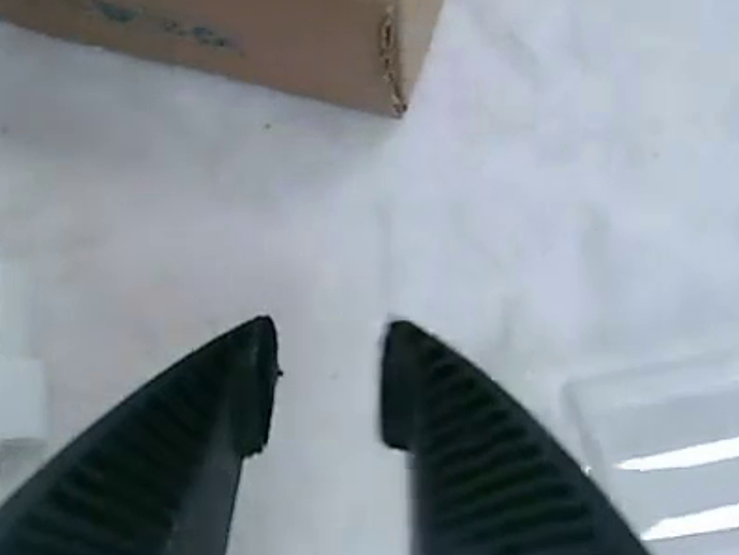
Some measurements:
From the viewpoint of this photo, the point at (577, 479) is 10.2 cm away.
The camera is separated from the point at (350, 179) by 19.5 cm.
The depth of the point at (725, 371) is 17.9 cm.
The point at (216, 533) has a depth from the camera of 11.1 cm.
The point at (401, 427) lies at roughly 12.4 cm from the camera.
Seen from the camera, the point at (417, 10) lies at a depth of 17.0 cm.
